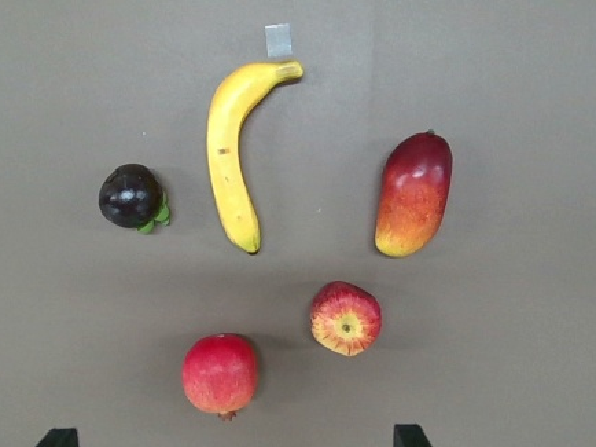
Query: Does the dark purple fruit fit in 3.6 cm of space side to side?
Result: No.
Query: I'd like to know the width of the apple seen at <346, 314>. Round it.
Result: Approximately 7 cm.
